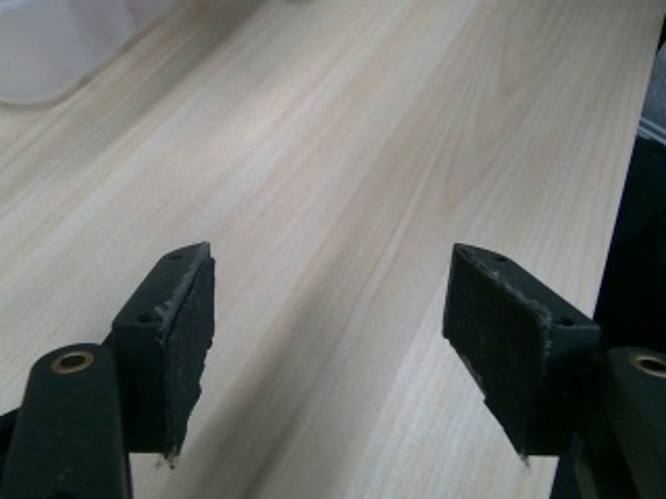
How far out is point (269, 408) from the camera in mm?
142

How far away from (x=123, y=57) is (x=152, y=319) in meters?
0.168

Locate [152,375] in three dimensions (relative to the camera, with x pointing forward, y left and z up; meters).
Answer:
(0.067, 0.028, -0.019)

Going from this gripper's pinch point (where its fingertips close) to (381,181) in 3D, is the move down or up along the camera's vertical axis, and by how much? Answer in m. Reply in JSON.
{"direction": "up", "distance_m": 0.036}

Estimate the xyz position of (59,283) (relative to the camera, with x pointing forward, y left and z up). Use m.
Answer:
(0.143, 0.091, -0.012)

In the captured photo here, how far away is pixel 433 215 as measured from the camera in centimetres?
19.2

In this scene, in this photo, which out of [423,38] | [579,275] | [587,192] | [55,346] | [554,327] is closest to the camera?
[554,327]

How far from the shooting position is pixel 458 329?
0.331ft

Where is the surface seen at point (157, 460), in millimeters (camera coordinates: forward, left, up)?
(128, 52, -62)

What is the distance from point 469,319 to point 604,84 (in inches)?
8.90

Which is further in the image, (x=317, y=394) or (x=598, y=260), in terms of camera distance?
(x=598, y=260)

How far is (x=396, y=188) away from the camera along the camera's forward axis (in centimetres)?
19.4

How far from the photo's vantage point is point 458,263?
9.9 centimetres

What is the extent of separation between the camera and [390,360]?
15.9cm

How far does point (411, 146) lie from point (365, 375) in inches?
4.14

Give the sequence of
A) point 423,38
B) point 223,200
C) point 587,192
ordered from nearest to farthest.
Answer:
point 223,200, point 587,192, point 423,38

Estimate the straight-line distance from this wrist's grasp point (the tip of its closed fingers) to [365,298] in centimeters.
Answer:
5.6

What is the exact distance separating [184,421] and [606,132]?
0.817 feet

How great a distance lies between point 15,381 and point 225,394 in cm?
6.3

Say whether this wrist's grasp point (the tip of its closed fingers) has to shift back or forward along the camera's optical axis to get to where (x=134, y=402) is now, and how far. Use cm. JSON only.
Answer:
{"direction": "back", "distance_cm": 4.6}

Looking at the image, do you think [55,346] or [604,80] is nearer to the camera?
[55,346]

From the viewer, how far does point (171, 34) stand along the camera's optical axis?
0.203m

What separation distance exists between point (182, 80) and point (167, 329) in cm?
15.7

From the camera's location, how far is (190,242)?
160 millimetres

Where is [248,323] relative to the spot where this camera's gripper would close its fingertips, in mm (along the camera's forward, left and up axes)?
(39, 28, -18)

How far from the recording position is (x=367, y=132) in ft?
0.668
